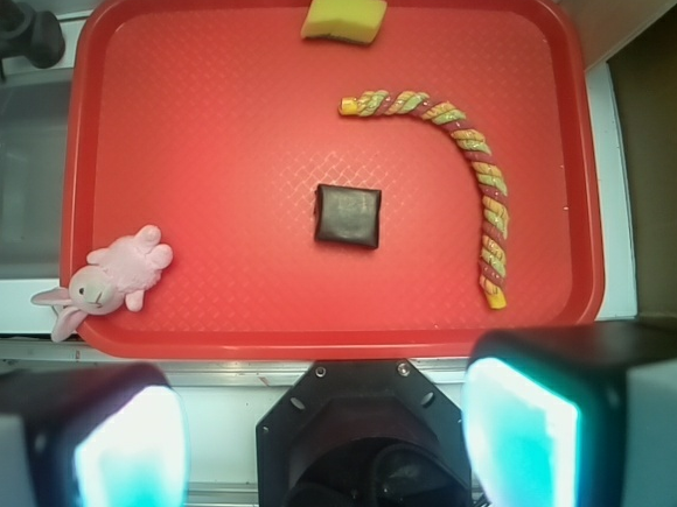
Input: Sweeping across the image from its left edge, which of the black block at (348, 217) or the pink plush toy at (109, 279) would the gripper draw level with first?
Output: The pink plush toy.
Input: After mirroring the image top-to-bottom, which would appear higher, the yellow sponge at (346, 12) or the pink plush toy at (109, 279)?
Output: The pink plush toy.
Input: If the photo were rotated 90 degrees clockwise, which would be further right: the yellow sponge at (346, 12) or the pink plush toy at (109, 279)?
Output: The yellow sponge.
